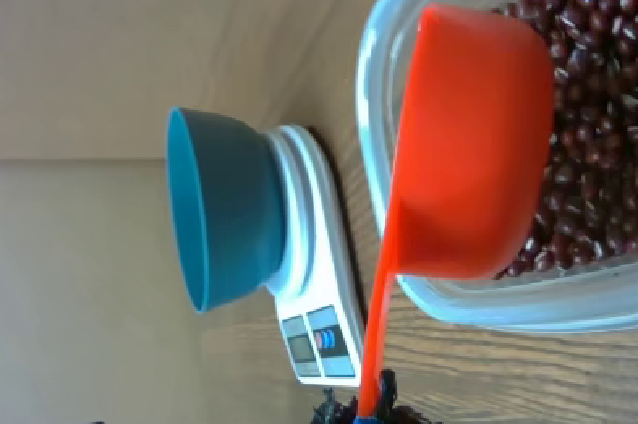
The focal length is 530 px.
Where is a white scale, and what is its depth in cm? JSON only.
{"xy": [310, 287], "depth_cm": 41.7}
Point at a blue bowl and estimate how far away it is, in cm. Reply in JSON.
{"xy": [222, 175], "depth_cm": 36.3}
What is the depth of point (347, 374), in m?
0.390
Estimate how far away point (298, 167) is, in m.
0.392
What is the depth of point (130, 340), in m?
1.091
